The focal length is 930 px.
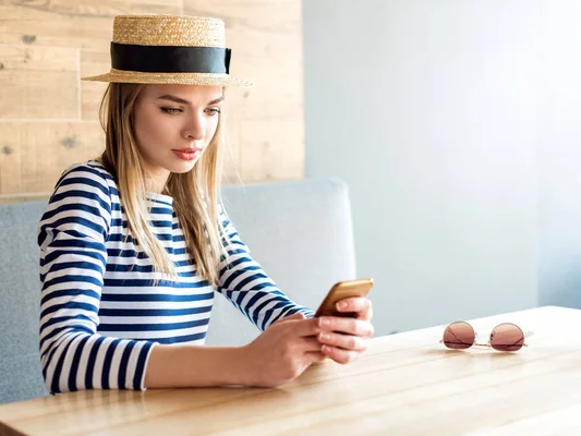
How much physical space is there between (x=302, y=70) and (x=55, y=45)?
2.64 feet

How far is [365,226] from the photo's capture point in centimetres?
291

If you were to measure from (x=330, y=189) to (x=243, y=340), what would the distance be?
51 centimetres

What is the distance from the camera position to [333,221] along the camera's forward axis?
2507 mm

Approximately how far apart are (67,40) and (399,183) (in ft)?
4.02

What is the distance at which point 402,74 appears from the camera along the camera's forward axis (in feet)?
9.68

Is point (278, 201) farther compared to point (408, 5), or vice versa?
point (408, 5)

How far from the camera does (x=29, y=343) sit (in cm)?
191

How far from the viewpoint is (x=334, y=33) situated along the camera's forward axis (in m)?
2.78

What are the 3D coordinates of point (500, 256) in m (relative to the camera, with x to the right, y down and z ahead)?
(0.75, 0.14, 3.30)

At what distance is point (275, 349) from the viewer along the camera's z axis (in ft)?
3.88

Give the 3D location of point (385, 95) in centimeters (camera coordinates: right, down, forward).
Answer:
(30, -39, 291)

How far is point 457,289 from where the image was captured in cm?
318

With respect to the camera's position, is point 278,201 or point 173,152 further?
point 278,201

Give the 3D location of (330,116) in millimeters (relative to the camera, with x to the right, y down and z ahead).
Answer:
(122, -308, 2796)

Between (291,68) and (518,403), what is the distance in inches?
66.9

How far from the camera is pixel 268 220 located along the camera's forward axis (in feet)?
7.67

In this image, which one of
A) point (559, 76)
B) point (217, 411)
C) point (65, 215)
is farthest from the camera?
point (559, 76)

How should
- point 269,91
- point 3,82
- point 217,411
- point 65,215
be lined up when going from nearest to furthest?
point 217,411, point 65,215, point 3,82, point 269,91

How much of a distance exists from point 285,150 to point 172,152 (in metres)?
1.16

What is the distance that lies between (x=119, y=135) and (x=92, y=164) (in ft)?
0.27

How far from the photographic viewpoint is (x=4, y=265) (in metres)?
1.89

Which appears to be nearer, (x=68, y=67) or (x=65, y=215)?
(x=65, y=215)
